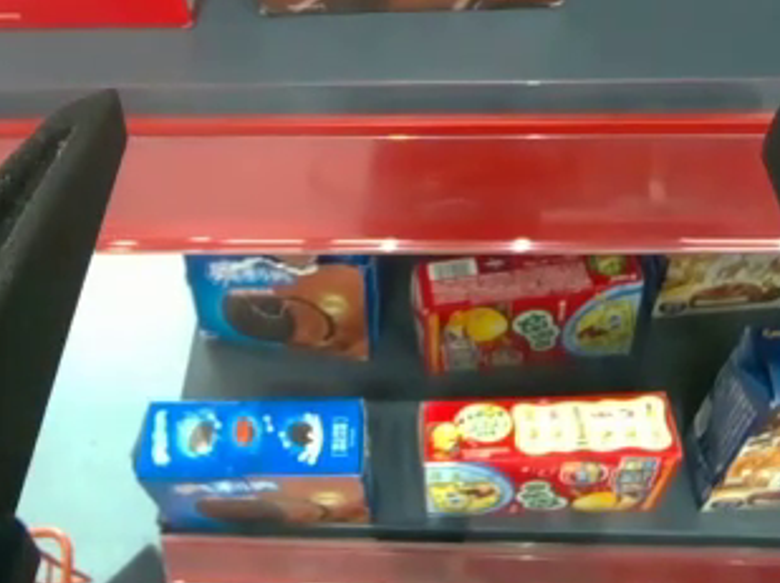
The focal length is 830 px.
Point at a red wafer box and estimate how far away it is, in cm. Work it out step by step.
Pixel: (538, 453)
Opposite edges: (425, 459), (680, 451)
Span in pixels = sqrt((680 - 425)^2 + (459 - 451)^2) = 255 px
True span ≈ 13.8 cm
Depth = focal length * true span / span in pixels = 830 * 13.8 / 255 = 44.9 cm
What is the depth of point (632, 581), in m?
0.494
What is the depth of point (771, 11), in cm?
22.3
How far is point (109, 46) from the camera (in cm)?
22.0
